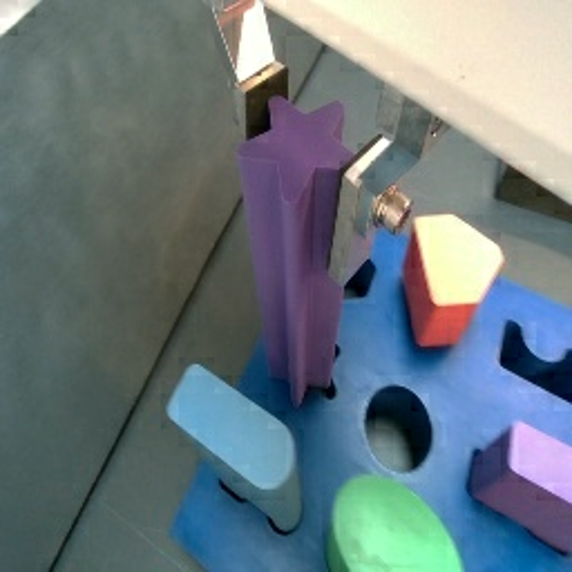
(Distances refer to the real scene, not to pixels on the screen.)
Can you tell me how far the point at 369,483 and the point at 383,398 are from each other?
139 millimetres

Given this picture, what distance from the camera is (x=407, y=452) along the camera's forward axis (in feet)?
0.86

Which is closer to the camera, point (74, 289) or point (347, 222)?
point (347, 222)

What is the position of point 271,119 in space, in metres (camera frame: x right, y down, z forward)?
(-0.003, -0.047, 0.130)

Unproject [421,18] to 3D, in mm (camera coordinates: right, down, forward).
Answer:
(26, -37, 63)

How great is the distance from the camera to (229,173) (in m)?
0.38

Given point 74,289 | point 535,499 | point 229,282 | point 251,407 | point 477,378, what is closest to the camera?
point 251,407

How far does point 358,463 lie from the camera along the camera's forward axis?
22.0 cm

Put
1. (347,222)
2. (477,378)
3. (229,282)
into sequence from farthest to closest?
(229,282) > (477,378) > (347,222)

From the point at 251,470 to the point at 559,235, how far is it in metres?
0.36

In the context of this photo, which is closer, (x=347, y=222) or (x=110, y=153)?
(x=347, y=222)

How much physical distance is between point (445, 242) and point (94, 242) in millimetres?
267

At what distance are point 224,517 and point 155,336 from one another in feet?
0.48

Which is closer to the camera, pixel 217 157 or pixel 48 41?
pixel 48 41

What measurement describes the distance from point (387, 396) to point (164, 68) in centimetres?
30.5

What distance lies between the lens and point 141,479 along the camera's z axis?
276 millimetres

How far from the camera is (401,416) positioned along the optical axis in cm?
26.3

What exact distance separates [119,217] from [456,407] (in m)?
0.29

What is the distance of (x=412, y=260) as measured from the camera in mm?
240

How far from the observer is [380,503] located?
11.9 cm

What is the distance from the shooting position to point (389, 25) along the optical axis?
6.5 centimetres

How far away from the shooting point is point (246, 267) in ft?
1.17

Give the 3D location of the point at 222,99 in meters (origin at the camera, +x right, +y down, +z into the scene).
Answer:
(-0.062, -0.155, 0.381)
